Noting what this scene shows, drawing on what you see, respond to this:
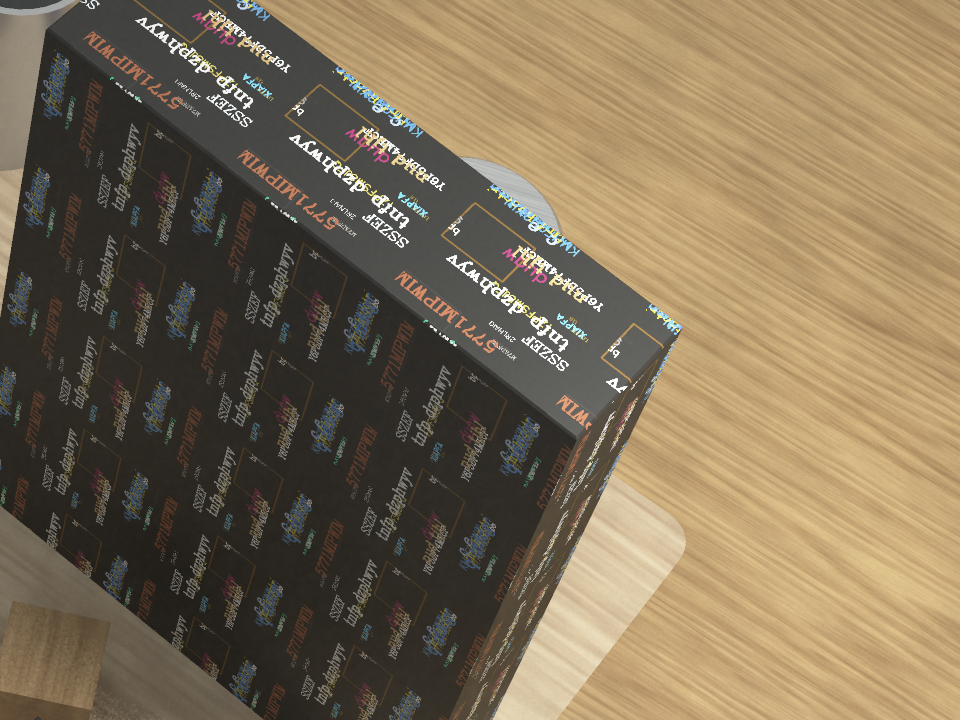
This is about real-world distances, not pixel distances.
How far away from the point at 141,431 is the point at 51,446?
6.5 cm

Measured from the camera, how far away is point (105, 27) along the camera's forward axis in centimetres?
105.4

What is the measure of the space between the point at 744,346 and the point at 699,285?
0.113 feet

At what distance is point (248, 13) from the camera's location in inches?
42.07

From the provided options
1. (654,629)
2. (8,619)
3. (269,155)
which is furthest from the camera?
(654,629)

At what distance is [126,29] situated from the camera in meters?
1.05

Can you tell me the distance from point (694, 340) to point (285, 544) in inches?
11.70

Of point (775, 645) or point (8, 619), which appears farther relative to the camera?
point (775, 645)

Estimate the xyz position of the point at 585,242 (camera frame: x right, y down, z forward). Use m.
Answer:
(0.046, -0.051, 1.421)

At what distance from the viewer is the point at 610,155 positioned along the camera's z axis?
1.45m

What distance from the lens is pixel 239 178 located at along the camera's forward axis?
1.03 metres

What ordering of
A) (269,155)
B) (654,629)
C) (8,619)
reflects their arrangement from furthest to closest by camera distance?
(654,629) > (8,619) > (269,155)

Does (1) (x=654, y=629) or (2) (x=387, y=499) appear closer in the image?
(2) (x=387, y=499)

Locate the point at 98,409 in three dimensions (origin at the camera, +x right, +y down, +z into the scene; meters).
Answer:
(-0.139, 0.018, 1.190)

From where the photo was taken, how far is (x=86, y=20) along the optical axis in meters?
1.05

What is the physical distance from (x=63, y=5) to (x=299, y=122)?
27.4 cm

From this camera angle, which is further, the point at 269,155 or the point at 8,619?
the point at 8,619

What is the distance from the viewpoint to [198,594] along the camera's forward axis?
48.59 inches

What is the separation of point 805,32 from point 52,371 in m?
0.47

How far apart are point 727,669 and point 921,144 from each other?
29.6cm

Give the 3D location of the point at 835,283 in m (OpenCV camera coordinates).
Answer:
(0.156, -0.034, 1.437)

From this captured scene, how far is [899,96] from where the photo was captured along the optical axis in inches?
59.10

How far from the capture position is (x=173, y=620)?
1.26 m
